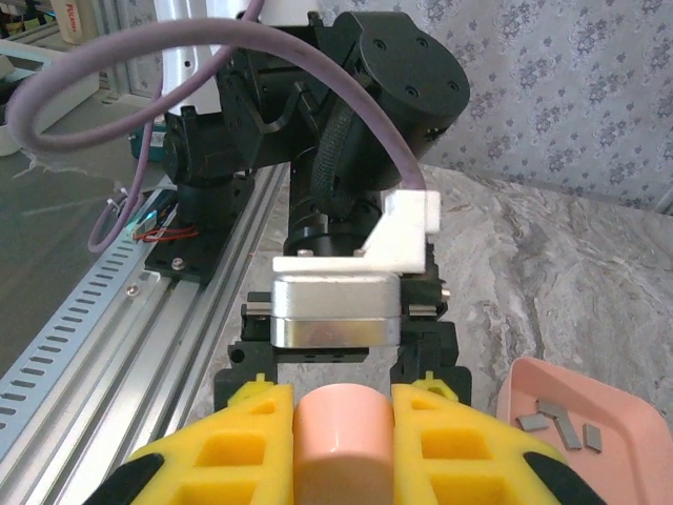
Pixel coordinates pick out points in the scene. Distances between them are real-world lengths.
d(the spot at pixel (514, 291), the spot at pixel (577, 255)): 154 millimeters
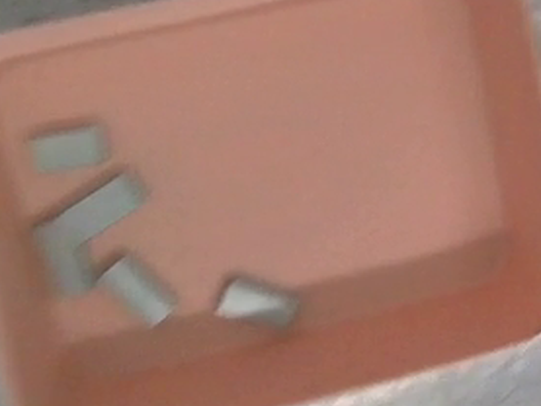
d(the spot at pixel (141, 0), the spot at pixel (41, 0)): 32 millimeters
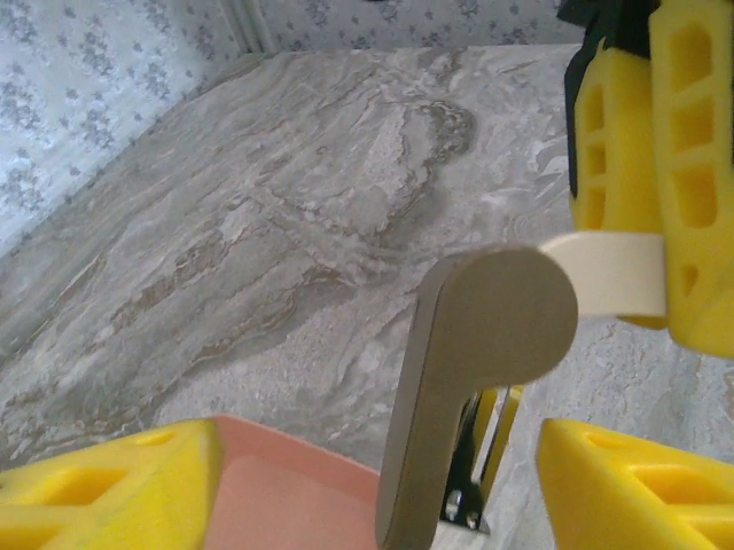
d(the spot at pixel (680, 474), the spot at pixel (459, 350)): 39 millimeters
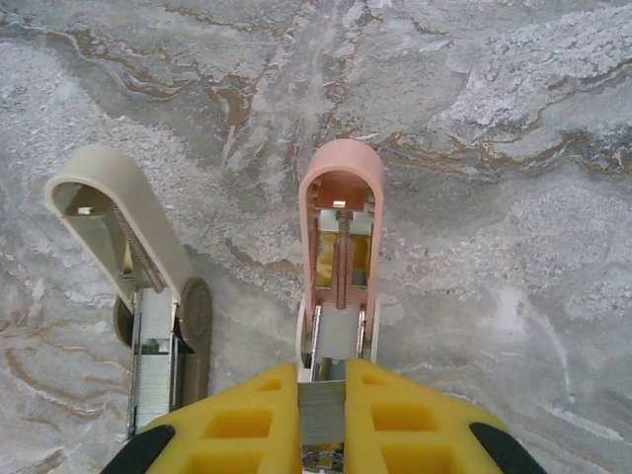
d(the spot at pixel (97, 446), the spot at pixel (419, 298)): 137 millimeters
